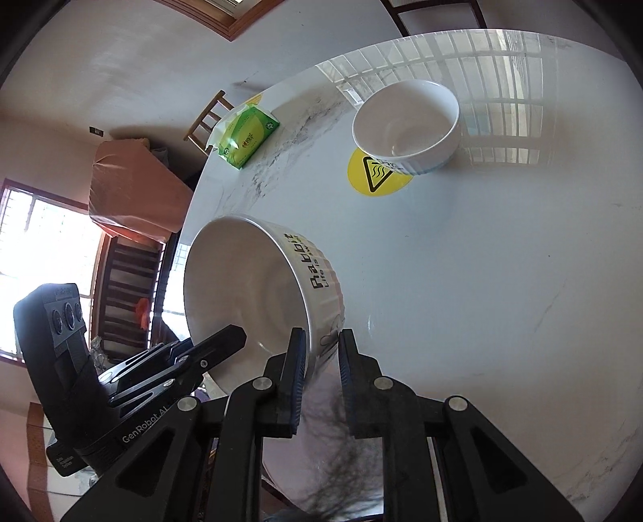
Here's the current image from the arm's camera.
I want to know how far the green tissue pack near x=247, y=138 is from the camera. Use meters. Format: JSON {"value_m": 0.425}
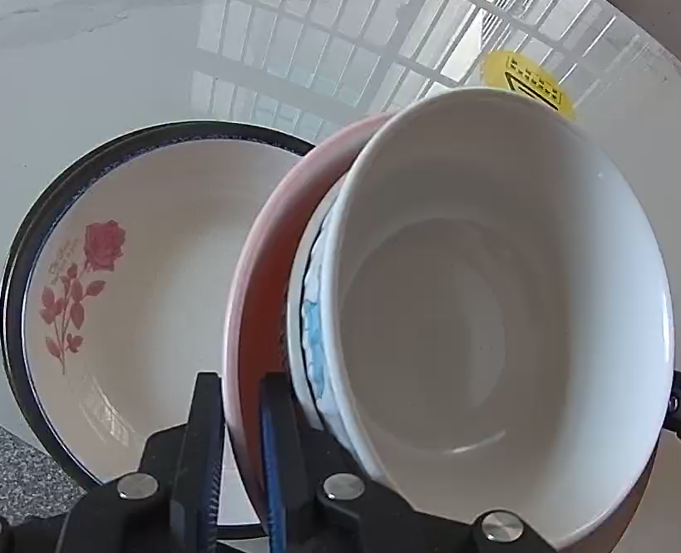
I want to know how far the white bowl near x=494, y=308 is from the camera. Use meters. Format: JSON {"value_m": 0.164}
